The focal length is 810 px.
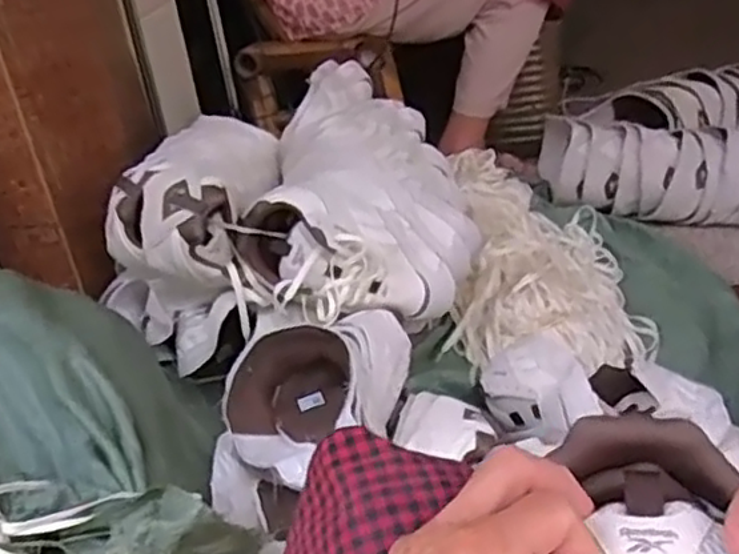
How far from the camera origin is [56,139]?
98.9cm

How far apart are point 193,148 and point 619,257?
2.086 feet

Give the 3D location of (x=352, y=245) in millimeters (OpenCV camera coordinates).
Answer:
(-19, -34, 869)

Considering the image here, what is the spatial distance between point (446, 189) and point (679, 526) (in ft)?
2.452

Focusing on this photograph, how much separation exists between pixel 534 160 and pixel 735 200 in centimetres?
37.9

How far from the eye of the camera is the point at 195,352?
3.127 feet

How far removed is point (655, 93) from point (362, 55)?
0.511 m

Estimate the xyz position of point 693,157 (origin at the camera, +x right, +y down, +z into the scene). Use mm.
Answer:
(485, -179, 1209)

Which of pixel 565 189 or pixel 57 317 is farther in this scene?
pixel 565 189

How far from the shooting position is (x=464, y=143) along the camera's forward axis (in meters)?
1.456

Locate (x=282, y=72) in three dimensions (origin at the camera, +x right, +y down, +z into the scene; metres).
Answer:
(-0.155, -0.365, 1.447)

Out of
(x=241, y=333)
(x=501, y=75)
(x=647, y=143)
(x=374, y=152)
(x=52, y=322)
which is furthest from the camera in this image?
(x=501, y=75)

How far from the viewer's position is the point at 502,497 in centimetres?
32.6

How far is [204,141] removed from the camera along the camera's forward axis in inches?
41.08

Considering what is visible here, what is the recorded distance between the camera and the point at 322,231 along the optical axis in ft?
2.817

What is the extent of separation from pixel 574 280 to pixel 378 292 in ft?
1.148

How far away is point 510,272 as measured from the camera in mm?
1108

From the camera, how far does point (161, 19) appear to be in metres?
1.356

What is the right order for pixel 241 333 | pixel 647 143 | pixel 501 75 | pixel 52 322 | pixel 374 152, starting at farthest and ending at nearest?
pixel 501 75 → pixel 647 143 → pixel 374 152 → pixel 241 333 → pixel 52 322

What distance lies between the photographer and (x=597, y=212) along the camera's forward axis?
127.7 cm

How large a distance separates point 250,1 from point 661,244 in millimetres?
803

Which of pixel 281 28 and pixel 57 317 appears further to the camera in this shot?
pixel 281 28

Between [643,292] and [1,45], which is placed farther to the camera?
[643,292]
